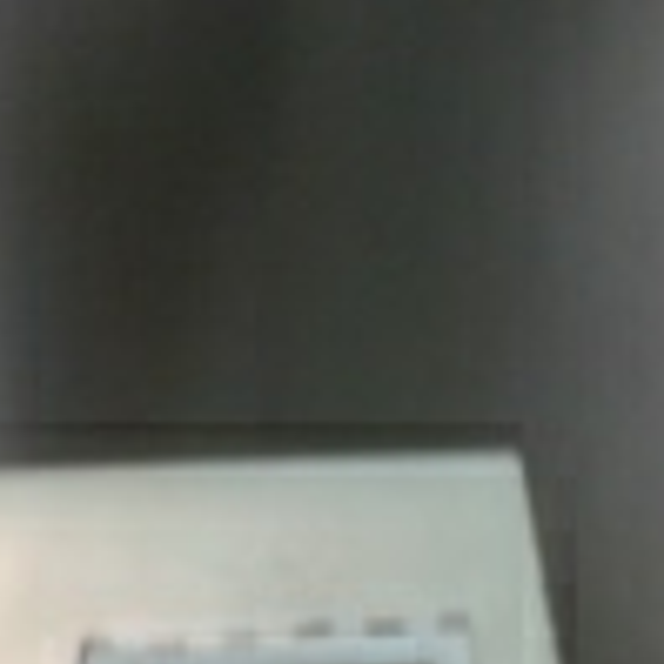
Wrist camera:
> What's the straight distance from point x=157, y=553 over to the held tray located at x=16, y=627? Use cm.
1.3cm.
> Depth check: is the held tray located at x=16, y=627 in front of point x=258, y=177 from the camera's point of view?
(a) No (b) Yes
(b) Yes
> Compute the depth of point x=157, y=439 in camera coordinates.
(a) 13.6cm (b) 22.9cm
(a) 13.6cm
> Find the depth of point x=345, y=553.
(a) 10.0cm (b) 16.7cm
(a) 10.0cm
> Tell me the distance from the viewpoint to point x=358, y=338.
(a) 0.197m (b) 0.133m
(b) 0.133m
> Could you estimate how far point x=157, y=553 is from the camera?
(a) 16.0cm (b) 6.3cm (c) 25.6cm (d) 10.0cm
(d) 10.0cm
